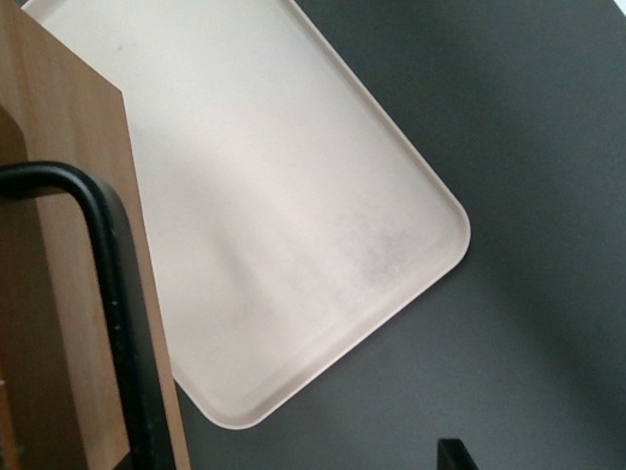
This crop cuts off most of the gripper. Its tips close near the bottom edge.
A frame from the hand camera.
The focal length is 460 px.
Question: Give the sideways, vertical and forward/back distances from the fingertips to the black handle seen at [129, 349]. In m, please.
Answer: left by 0.042; up by 0.041; back by 0.028

